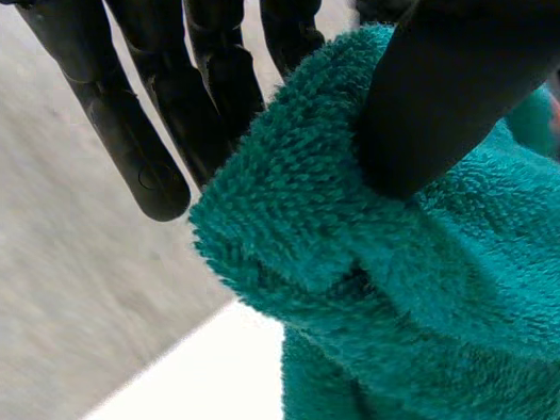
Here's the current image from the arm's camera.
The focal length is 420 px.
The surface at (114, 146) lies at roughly twelve centimetres from the camera.
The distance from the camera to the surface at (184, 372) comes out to fifty-nine centimetres.
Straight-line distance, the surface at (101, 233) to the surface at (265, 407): thirty-nine centimetres.
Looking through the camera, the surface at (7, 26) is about sixty-one centimetres away.
